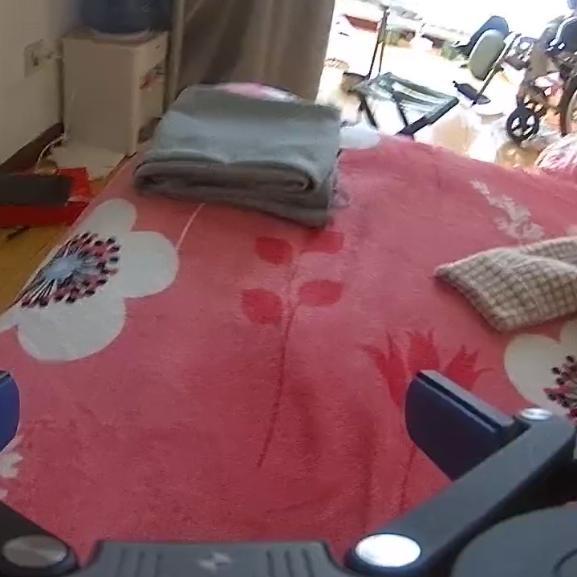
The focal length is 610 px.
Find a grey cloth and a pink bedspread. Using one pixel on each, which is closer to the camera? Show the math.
Grey cloth: pixel (222, 146), depth ≈ 86.3 cm
Pink bedspread: pixel (213, 370), depth ≈ 55.4 cm
Comparison: 55.4 < 86.3
Closer to the camera: pink bedspread
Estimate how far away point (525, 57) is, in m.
2.058
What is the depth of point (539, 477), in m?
0.074
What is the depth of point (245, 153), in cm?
85.3
